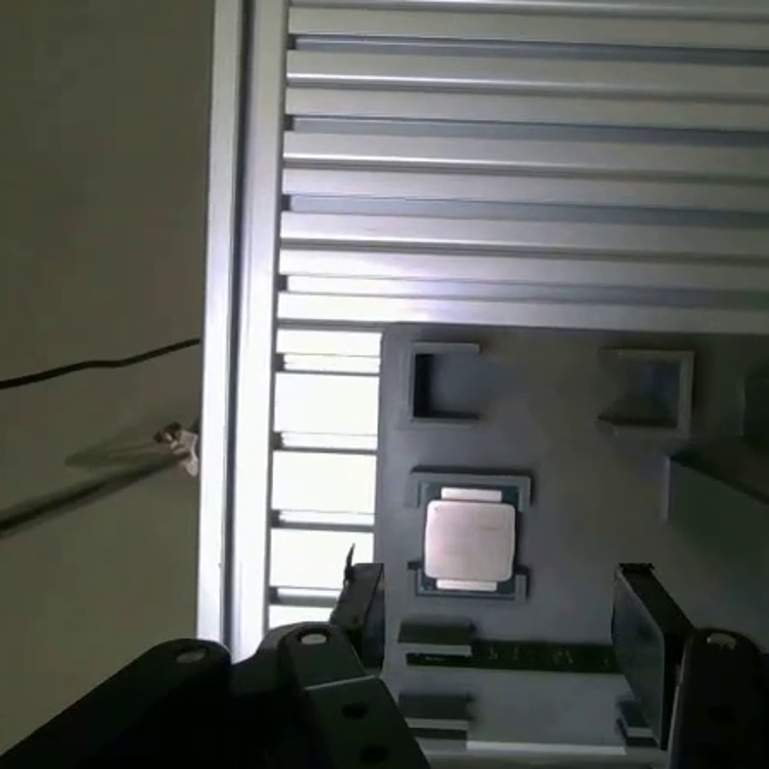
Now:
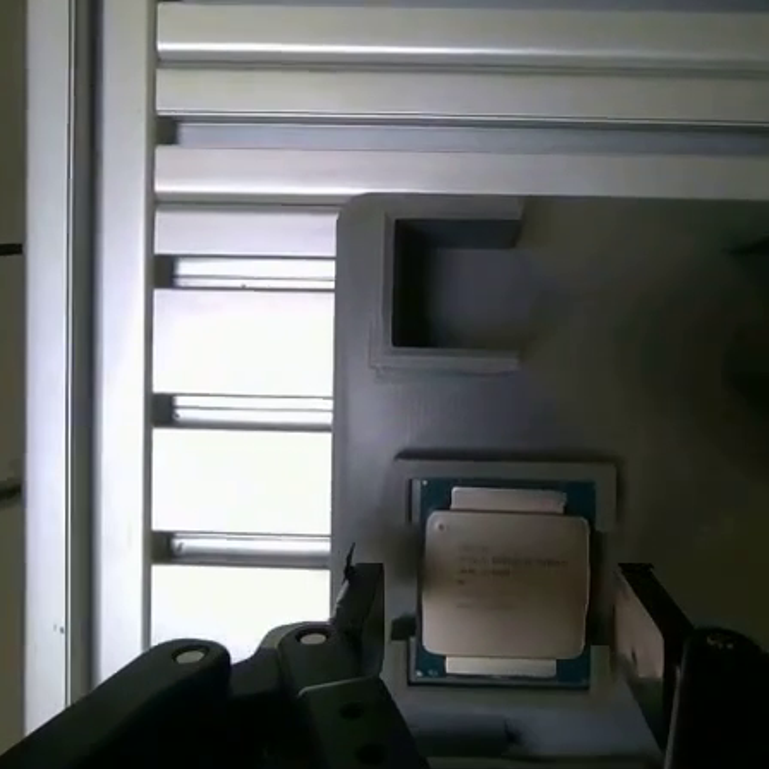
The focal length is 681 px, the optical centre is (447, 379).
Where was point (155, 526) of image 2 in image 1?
[273, 506]
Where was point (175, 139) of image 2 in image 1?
[288, 287]
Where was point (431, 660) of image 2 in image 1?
[429, 580]
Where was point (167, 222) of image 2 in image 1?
[283, 335]
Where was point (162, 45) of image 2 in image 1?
[282, 234]
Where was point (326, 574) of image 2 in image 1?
[371, 535]
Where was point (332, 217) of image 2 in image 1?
[378, 334]
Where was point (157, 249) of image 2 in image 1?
[277, 350]
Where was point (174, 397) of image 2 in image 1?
[283, 434]
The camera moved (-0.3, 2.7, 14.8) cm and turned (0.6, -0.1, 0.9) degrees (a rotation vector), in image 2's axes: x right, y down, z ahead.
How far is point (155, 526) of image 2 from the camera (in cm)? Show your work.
Match in image 1: (273, 506)
Lens distortion: small
Without the rotation = (273, 506) rotated by (-0.6, 0.1, -0.9) degrees = (276, 516)
Parallax in x = 276 - 155 = 121 px
Pixels from centre = 276 - 447 = -171 px
Depth = (focal length × move right - pixels from centre × move ahead) / parallax = (681 × (-0.3) - (-171) × 14.8) / 121 = (-204.3 - (-2530.8)) / 121 = 2326.5 / 121 = 19.2 cm
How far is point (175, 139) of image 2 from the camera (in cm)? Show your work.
Match in image 1: (288, 287)
Lens distortion: small
Without the rotation = (288, 287) rotated by (-0.6, 0.1, -0.9) degrees = (288, 297)
Parallax in y = 297 - 139 = 158 px
Pixels from centre = 297 - 379 = -82 px
Depth = (focal length × move down - pixels from centre × move ahead) / parallax = (681 × 2.7 - (-82) × 14.8) / 158 = (1838.7 - (-1213.6)) / 158 = 3052.3 / 158 = 19.3 cm
